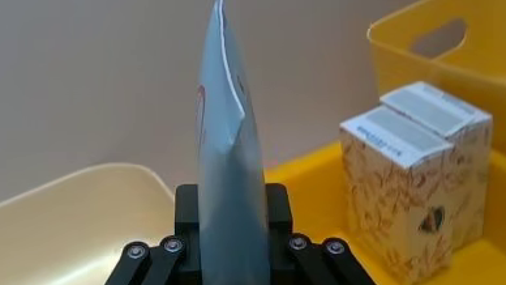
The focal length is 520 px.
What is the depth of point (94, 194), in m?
0.39
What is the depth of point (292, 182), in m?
0.35
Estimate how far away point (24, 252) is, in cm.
37.8
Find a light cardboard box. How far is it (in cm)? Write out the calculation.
Pixel: (442, 114)
Endpoints: (423, 83), (485, 208)
Apparent size = √((485 - 423)² + (208 - 83)²) = 140 px
Actual size ≈ 9.1 cm
Depth = focal length · actual size / apparent size = 520 · 9.1 / 140 = 33.8 cm
